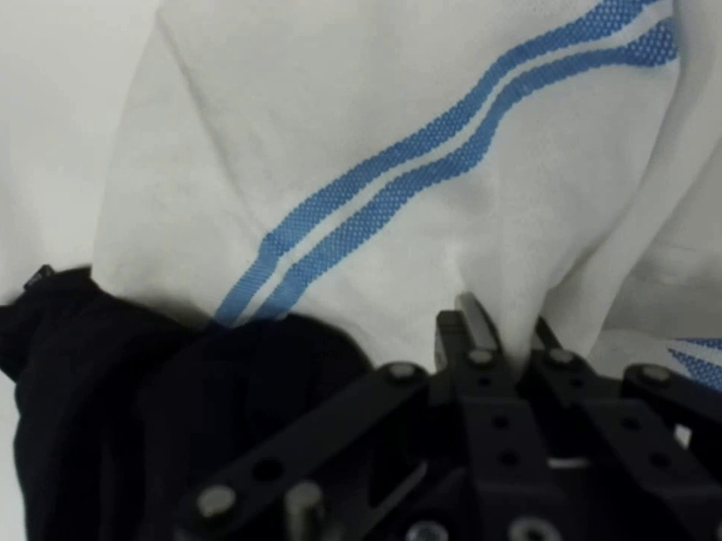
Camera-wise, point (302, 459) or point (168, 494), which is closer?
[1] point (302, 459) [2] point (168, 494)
[1]
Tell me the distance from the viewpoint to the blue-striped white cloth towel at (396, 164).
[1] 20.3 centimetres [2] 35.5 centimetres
[1]
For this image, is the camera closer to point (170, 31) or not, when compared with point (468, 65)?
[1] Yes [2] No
[2]
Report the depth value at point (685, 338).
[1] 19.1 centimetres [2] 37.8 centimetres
[1]
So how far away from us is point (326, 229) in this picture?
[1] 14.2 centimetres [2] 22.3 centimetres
[2]
